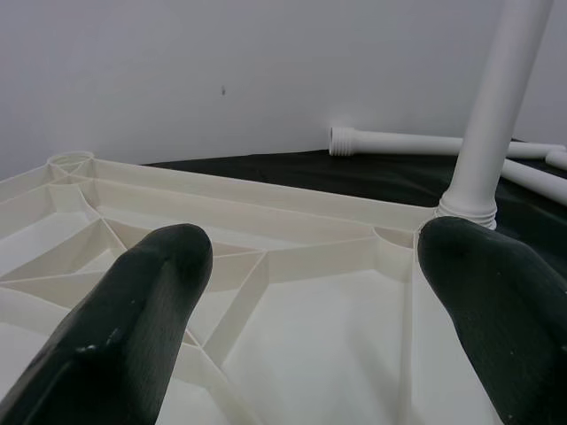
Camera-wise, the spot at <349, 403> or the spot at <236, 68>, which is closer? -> The spot at <349, 403>
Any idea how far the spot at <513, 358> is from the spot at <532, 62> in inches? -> 11.6 inches
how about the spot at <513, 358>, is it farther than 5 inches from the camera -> No
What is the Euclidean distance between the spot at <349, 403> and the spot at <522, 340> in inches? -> 5.6 inches
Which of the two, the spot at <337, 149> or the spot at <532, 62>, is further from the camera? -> The spot at <337, 149>
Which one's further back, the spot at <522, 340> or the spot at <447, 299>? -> The spot at <447, 299>
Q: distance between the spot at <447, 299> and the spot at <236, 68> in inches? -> 19.8 inches
